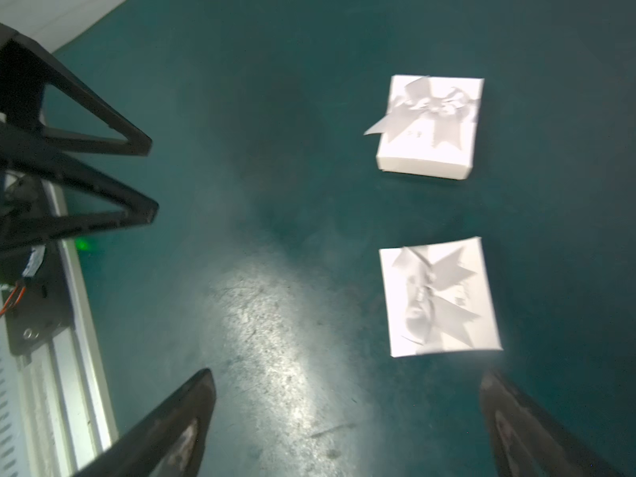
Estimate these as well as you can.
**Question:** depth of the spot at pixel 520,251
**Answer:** approx. 21.2 centimeters

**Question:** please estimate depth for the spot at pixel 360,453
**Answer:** approx. 21.6 centimeters

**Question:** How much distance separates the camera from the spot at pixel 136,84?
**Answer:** approx. 38.2 centimeters

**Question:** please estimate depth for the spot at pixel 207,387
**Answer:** approx. 9.8 centimeters

